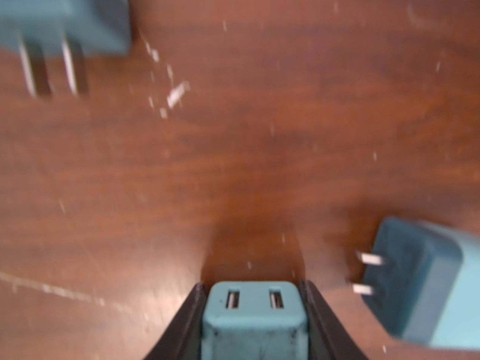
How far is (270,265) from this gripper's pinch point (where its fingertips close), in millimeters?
16

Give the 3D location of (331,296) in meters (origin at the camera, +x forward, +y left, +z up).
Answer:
(0.100, -0.046, -0.054)

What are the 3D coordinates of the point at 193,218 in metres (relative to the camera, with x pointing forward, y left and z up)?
(0.091, 0.021, -0.016)

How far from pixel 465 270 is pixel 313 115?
0.076m

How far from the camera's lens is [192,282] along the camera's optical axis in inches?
3.79

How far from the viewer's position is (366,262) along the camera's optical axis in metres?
0.096

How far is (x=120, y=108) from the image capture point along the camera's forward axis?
0.270 ft

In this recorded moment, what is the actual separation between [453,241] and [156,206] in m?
0.117

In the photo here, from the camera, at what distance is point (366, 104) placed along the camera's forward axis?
3.34 inches

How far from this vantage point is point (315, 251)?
0.096 metres

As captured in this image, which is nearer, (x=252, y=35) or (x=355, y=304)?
(x=252, y=35)

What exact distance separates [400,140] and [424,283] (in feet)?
0.177

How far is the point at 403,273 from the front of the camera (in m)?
0.079

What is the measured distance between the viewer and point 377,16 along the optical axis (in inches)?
3.11

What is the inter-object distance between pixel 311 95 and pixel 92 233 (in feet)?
0.363

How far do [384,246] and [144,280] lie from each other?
0.111 m

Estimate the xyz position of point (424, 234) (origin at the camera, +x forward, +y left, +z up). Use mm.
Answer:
(76, -71, -20)

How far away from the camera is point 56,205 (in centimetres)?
8.8

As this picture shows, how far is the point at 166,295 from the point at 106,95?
0.087 meters

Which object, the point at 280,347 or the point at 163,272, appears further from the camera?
the point at 163,272

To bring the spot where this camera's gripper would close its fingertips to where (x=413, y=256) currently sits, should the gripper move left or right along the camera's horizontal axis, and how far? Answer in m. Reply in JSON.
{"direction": "right", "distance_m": 0.060}

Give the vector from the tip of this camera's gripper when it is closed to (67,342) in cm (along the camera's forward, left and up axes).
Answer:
(0.7, 9.2, -2.4)

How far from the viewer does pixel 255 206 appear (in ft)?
0.299

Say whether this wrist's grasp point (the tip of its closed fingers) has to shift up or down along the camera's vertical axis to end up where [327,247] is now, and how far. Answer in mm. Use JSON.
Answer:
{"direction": "up", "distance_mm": 21}

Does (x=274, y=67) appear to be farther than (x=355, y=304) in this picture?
No
